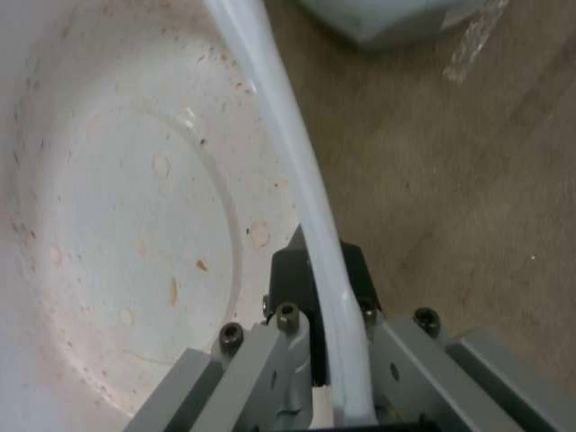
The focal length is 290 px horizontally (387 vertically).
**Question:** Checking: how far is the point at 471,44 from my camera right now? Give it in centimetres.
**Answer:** The camera is 66.9 cm from the point at 471,44.

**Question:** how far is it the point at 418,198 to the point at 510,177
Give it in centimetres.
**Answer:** 20.4 cm or so.

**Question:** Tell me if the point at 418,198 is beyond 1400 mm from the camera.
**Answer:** no

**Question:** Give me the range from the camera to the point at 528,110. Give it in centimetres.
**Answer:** I'd estimate 66.1 cm.

